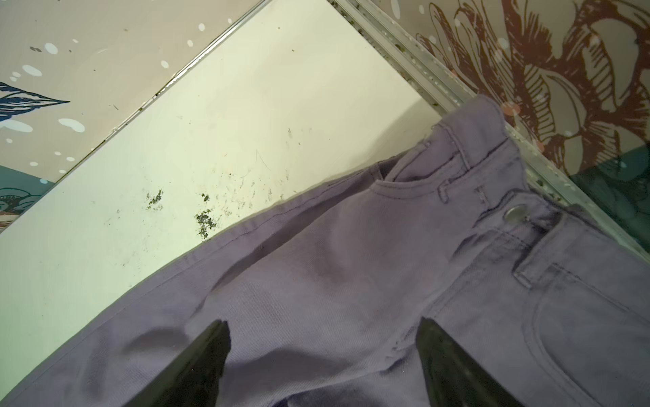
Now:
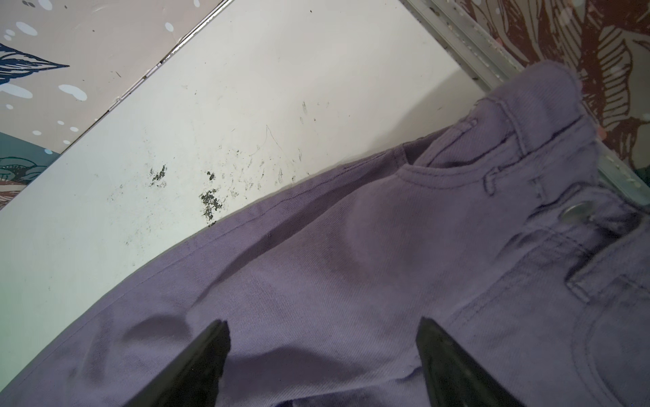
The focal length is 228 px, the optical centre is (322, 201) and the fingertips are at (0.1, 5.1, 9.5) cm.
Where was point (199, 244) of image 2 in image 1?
[198, 258]
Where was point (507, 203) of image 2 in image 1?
[459, 209]
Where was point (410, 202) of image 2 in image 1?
[381, 212]
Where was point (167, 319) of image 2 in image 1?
[166, 331]
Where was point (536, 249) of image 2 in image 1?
[489, 246]
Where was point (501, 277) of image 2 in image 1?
[462, 273]
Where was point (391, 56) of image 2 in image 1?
[363, 87]
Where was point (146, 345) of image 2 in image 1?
[146, 356]
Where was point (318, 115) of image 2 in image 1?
[302, 140]
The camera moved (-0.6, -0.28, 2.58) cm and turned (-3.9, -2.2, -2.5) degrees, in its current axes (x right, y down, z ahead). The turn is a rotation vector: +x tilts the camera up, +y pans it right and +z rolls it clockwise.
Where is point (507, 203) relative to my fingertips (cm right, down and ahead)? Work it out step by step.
Same point in image 1: (459, 209)
Lens distortion: small
Without the rotation = (459, 209) rotated by (3.9, 2.2, 2.5) degrees = (471, 200)
Disparity in x = 471 - 507 = -36 px
Pixels from centre = 471 - 322 = 149 px
Depth = (focal length * move right - pixels from centre * move ahead) / disparity = (228 * (-0.6) - 149 * 2.58) / (-36) = (-136.8 - 384.42) / (-36) = -521.22 / (-36) = 14.5 cm
Right of the camera = (x - centre x) * depth / focal length = (507 - 322) * 14.5 / 228 = 11.8 cm
Down from the camera = (y - centre y) * depth / focal length = (203 - 201) * 14.5 / 228 = 0.1 cm
From the fingertips = (right, down, depth) - fingertips = (11.8, 0.1, 14.5) - (0.1, 5.1, 9.5) = (11.7, -5.0, 5.0) cm
If I closed now, would that point be between the fingertips? no
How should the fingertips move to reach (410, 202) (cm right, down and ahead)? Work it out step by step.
Same point in image 1: (381, 212)
Lens distortion: small
Without the rotation = (381, 212) rotated by (3.9, 2.2, 2.5) degrees = (390, 199)
Disparity in x = 390 - 410 = -20 px
Pixels from centre = 390 - 322 = 68 px
Depth = (focal length * move right - pixels from centre * move ahead) / disparity = (228 * (-0.6) - 68 * 2.58) / (-20) = (-136.8 - 175.44) / (-20) = -312.24 / (-20) = 15.6 cm
Right of the camera = (x - centre x) * depth / focal length = (410 - 322) * 15.6 / 228 = 6.0 cm
Down from the camera = (y - centre y) * depth / focal length = (202 - 201) * 15.6 / 228 = 0.1 cm
From the fingertips = (right, down, depth) - fingertips = (6.0, 0.1, 15.6) - (0.1, 5.1, 9.5) = (5.9, -5.0, 6.1) cm
If I closed now, would that point be between the fingertips? no
